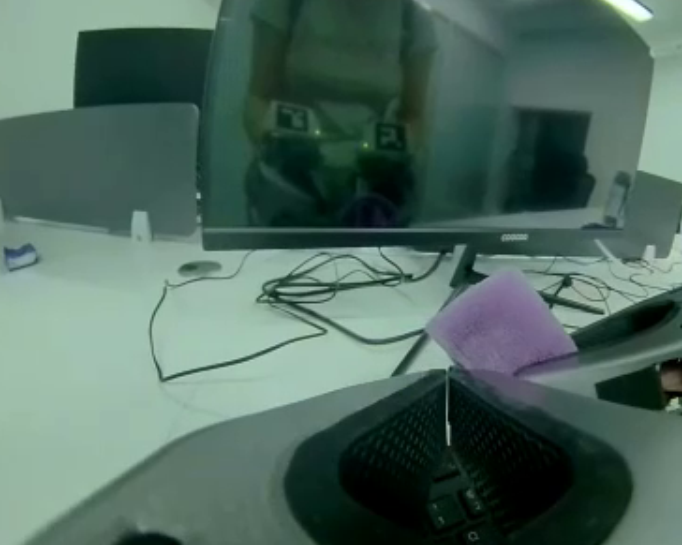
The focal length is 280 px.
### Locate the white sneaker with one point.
I can't answer that: there isn't a white sneaker in the photo.

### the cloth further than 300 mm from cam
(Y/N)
N

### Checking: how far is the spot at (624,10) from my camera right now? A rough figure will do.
From the viewpoint of this photo, the spot at (624,10) is 1008 mm away.

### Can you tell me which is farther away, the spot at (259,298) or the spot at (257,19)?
Between the spot at (259,298) and the spot at (257,19), the object deeper in the scene is the spot at (259,298).

